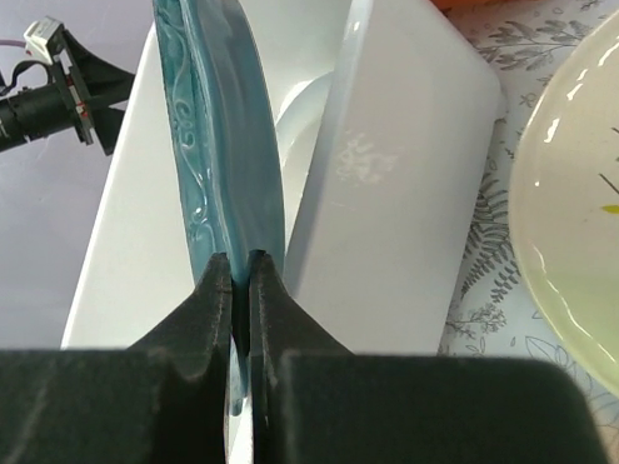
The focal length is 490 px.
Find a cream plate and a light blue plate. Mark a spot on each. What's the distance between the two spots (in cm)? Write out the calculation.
Cream plate: pixel (579, 176), depth ≈ 24.0 cm
Light blue plate: pixel (215, 89), depth ≈ 13.4 cm
Difference across the image ≈ 17.3 cm
Depth difference = 24.0 - 13.4 = 10.6 cm
Total distance = sqrt(difference across the image^2 + depth difference^2) = sqrt(17.3^2 + 10.6^2) = 20.3 cm
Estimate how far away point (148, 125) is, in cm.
42.9
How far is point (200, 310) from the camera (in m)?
0.096
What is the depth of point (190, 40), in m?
0.136
